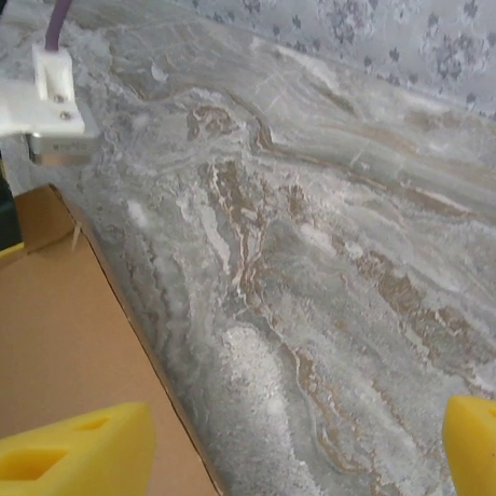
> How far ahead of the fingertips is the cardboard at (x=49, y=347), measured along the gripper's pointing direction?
17.4 centimeters.
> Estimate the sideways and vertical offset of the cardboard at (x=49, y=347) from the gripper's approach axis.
17.5 centimeters to the left, then 11.2 centimeters down.
